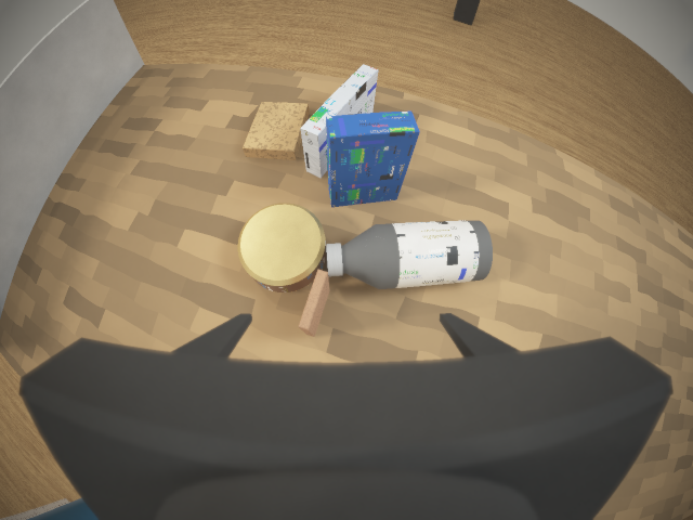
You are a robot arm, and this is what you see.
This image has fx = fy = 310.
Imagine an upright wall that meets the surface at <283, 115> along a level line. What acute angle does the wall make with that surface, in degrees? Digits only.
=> 90
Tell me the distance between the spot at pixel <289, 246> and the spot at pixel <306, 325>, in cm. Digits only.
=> 8.5
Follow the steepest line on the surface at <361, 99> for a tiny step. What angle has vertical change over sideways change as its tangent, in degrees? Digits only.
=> 90
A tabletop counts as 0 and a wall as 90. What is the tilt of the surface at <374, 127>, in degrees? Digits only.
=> 1
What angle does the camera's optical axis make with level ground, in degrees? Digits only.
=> 71
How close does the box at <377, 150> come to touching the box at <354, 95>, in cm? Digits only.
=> 1.7
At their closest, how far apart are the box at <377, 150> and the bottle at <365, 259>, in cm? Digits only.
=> 4.3
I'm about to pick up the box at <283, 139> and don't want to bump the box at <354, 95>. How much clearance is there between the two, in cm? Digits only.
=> 2.0
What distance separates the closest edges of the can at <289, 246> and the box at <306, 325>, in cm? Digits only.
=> 1.1
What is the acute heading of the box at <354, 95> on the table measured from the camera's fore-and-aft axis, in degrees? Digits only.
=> 25
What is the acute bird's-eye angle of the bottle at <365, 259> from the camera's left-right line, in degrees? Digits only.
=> 5
